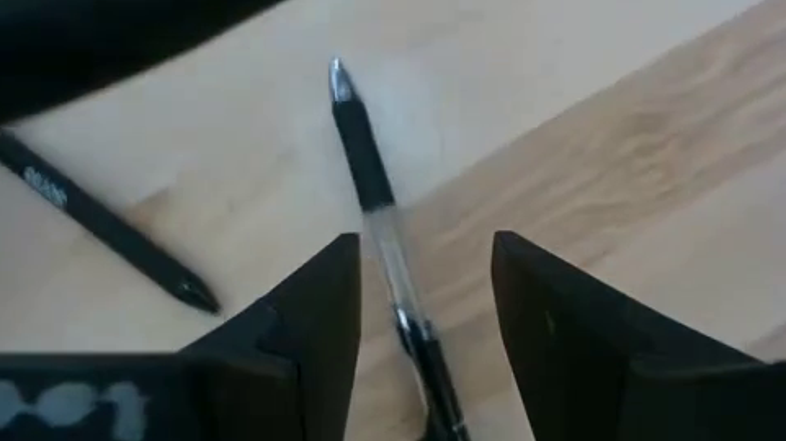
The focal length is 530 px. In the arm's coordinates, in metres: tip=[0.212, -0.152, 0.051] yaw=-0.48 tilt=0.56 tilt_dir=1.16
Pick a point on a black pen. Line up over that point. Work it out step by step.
Black pen: at (0, 149)
Where the gripper would land: (424, 264)
Offset right in the image ≈ -0.155 m
Offset up in the image ≈ 0.043 m
Image right, in the arm's axes = (cos(yaw), sin(yaw)) = (cos(-0.48), sin(-0.48)) = (0.887, -0.462)
Image up, in the arm's axes = (-sin(yaw), cos(yaw)) = (0.462, 0.887)
Move = offset right × image right + offset up × image up = -0.155 × (0.887, -0.462) + 0.043 × (0.462, 0.887) = (-0.118, 0.110) m
Target = tip + move = (0.212, -0.152) + (-0.118, 0.110) = (0.094, -0.042) m
Distance to move = √((-0.118)² + 0.110²) = 0.161 m
Lined up to begin with (within 0.02 m)? 0.161 ≥ 0.02, so no
